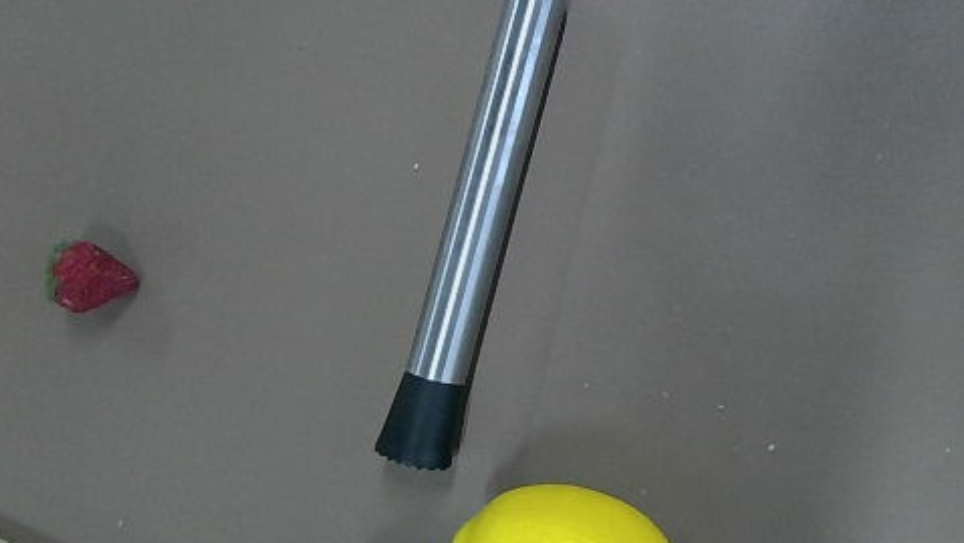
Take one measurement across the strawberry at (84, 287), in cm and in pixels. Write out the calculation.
True size ≈ 3.0 cm
Opposite edges: (73, 311), (104, 250)
Size in pixels = √((104 − 73)² + (311 − 250)²) = 68 px
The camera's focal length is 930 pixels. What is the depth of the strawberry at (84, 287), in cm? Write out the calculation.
Depth = focal length × true size / size in pixels = 930 × 3.0 / 68 = 41.0 cm
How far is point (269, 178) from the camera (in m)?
0.422
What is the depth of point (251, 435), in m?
0.418
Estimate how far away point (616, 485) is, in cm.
37.6
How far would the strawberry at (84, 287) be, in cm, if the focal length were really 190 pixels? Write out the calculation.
Depth = focal length × true size / size in pixels = 190 × 3.0 / 68 = 8.4 cm
